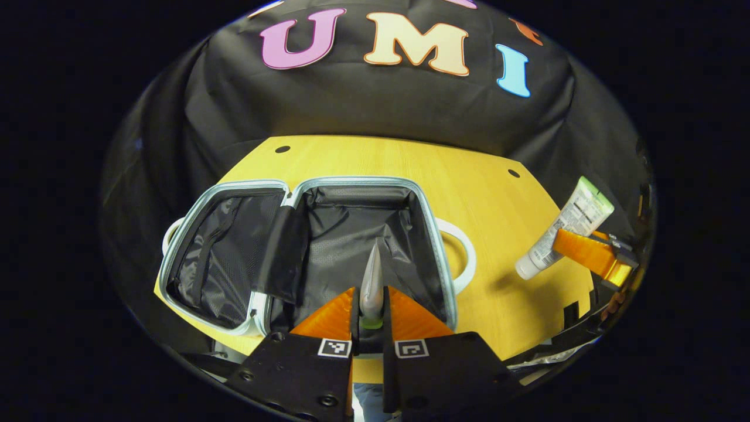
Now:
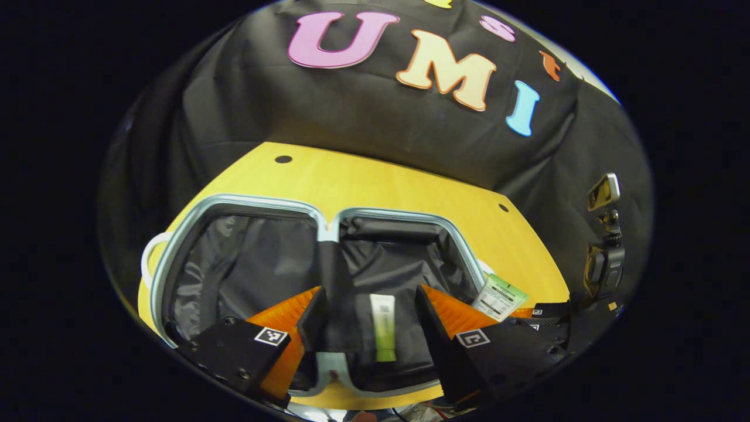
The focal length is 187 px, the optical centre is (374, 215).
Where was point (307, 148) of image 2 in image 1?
[306, 136]
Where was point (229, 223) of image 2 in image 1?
[228, 203]
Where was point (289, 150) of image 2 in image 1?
[289, 140]
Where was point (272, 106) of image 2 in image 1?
[266, 107]
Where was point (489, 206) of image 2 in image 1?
[495, 171]
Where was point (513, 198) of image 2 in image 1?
[529, 163]
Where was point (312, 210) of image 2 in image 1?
[283, 185]
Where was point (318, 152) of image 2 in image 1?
[315, 139]
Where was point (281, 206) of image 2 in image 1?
[262, 185]
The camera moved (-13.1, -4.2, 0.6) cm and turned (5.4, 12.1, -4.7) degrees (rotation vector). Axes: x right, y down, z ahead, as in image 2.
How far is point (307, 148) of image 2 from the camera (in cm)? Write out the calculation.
Same point in image 1: (306, 136)
Lens distortion: too large to triangulate
Depth: about 58.3 cm
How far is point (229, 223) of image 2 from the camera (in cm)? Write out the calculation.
Same point in image 1: (228, 203)
Lens distortion: too large to triangulate
Depth: about 23.5 cm
